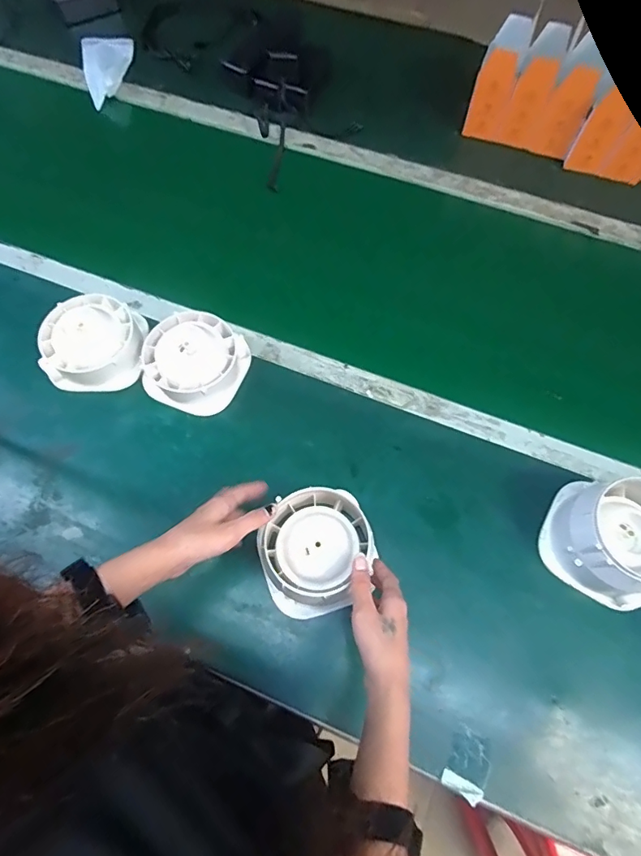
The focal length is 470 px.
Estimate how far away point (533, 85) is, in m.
0.78
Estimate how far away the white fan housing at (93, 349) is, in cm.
67.1
